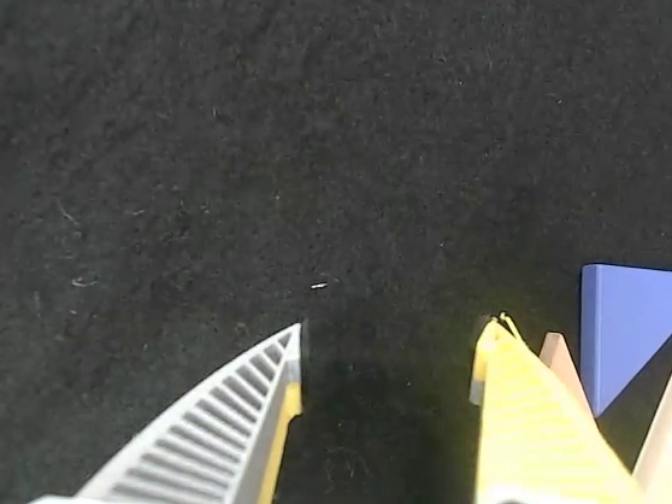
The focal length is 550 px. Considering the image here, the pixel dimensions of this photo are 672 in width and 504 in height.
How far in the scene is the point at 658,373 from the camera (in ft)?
0.590

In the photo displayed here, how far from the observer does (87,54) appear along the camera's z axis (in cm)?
15.0

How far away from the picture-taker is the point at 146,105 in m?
0.152

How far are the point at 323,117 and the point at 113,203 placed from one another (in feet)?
0.210

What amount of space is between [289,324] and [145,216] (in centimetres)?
4.9

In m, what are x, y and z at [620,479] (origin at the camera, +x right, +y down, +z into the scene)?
(0.042, 0.033, 0.081)

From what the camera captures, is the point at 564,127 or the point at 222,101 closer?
the point at 222,101

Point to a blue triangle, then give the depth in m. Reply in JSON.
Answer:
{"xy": [631, 320], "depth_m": 0.172}

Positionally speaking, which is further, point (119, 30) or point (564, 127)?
point (564, 127)

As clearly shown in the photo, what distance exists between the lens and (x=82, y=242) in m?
0.145

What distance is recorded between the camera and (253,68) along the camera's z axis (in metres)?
0.160

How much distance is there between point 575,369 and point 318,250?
9.0 centimetres

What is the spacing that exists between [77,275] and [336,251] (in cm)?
7.0

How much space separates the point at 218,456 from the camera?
0.291 ft

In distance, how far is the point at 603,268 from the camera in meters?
0.171

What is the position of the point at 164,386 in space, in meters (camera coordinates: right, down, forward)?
(-0.046, 0.036, 0.146)

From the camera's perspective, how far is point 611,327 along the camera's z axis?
0.558 feet
